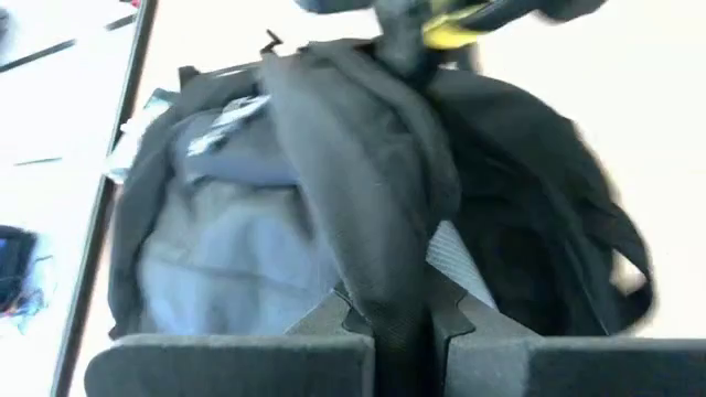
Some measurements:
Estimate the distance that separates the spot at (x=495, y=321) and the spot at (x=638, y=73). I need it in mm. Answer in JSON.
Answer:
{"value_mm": 309}
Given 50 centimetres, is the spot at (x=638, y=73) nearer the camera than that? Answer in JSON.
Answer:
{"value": true}
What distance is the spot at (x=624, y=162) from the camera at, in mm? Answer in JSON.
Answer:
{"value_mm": 264}
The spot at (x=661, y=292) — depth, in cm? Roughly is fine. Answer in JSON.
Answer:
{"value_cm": 24}
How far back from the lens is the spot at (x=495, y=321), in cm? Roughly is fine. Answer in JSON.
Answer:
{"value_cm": 6}
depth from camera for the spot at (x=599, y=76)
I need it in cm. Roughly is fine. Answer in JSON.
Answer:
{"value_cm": 28}
